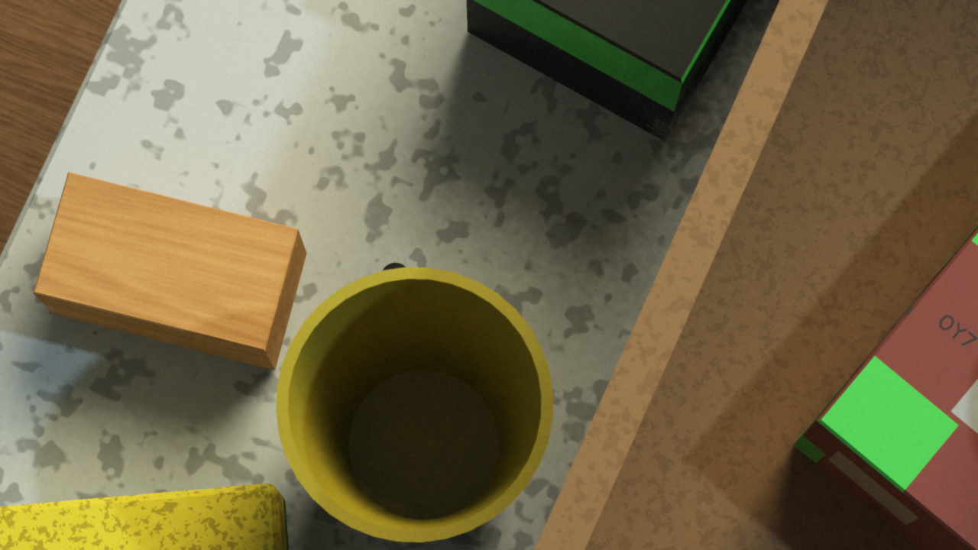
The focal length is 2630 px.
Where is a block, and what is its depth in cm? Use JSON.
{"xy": [171, 270], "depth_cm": 71.1}
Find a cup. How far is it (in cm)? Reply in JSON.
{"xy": [414, 404], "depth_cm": 73.6}
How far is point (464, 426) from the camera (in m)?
0.735
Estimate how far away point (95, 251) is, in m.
0.712
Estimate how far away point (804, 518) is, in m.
0.732
